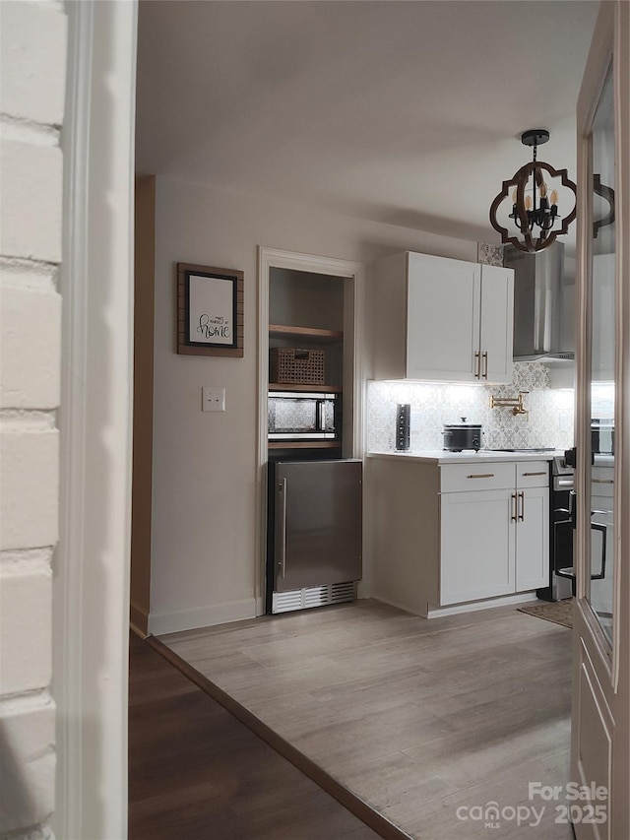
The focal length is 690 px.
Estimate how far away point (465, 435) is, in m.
4.852
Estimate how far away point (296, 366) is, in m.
4.441
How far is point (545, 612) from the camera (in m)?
4.312
